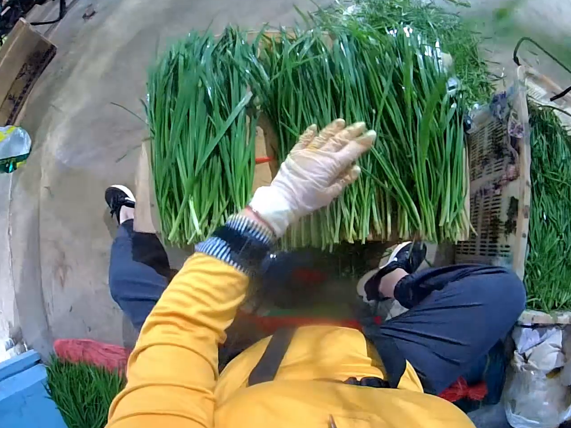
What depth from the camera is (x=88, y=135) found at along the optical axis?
0.876 metres

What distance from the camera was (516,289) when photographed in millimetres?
332

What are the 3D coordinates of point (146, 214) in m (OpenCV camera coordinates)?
(-0.256, 0.000, 0.460)

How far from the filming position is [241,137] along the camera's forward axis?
42.9 cm

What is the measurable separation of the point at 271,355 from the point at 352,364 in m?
0.105

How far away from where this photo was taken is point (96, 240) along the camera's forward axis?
83.4 centimetres

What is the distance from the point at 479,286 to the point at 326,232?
291 mm

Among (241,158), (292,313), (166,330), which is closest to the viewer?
(166,330)

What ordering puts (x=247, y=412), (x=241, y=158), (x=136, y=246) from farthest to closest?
(x=136, y=246), (x=241, y=158), (x=247, y=412)

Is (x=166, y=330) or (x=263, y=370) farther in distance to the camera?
(x=263, y=370)

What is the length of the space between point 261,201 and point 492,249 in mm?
595

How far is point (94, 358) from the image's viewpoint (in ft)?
2.544

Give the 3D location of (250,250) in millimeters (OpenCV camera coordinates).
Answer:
(-40, 41, 311)

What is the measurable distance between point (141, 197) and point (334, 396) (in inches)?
17.76

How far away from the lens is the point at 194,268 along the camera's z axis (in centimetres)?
28.9

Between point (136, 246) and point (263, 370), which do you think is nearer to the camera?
point (263, 370)

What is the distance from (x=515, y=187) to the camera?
18.45 inches

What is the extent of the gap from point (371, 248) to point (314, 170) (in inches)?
20.49

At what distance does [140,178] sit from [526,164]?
0.814 metres

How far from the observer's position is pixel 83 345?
2.536 feet

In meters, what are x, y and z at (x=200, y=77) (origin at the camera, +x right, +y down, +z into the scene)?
(-0.157, -0.242, 0.432)

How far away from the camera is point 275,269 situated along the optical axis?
0.779m
